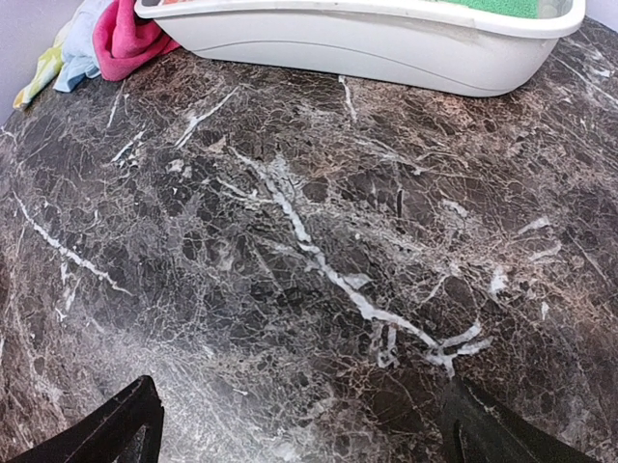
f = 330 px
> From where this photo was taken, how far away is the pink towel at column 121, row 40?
~25.5 cm.
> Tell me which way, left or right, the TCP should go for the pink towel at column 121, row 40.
Left.
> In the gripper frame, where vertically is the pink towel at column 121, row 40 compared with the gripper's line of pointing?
Up: 14.8 cm.
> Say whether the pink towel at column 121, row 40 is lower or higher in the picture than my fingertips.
Higher.
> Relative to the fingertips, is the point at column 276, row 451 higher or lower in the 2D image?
Lower.
